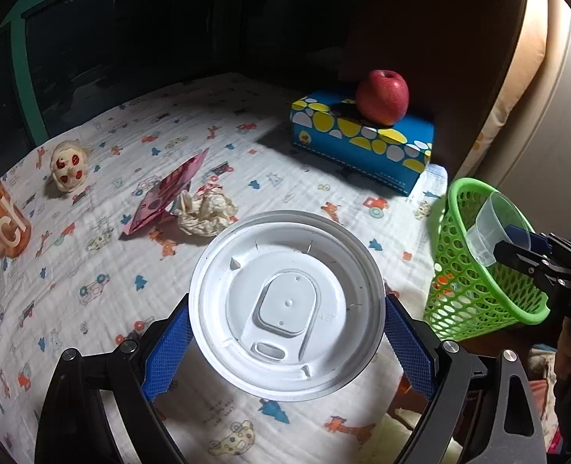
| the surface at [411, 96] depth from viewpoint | 349 mm |
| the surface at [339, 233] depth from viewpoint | 126 mm |
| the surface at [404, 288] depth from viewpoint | 240 mm |
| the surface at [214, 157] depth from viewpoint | 365 mm |
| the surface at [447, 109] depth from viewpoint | 320 mm |
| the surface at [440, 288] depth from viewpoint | 288 mm |
